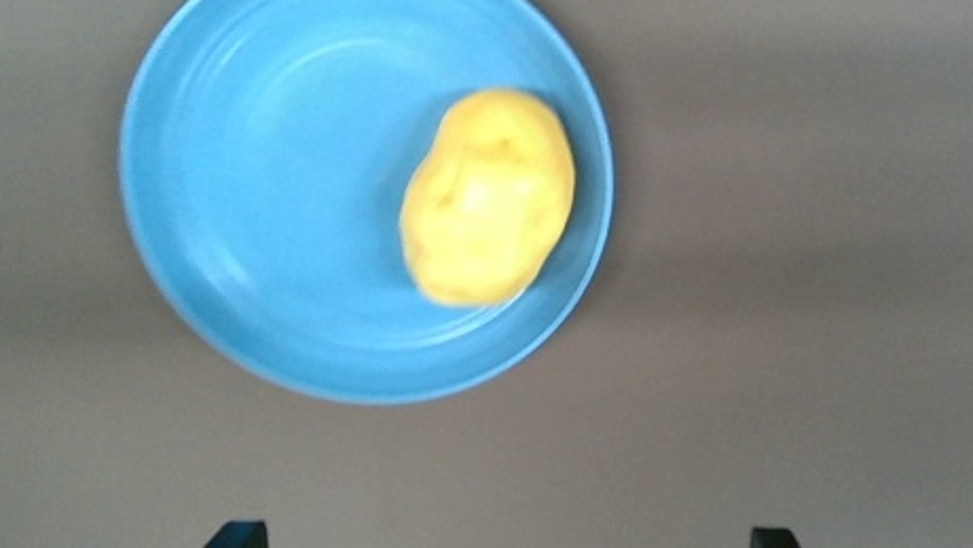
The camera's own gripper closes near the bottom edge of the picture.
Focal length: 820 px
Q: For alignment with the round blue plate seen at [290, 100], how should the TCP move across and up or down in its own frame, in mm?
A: 105 mm left; 100 mm up
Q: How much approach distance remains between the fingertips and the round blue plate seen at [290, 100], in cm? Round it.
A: Approximately 19 cm
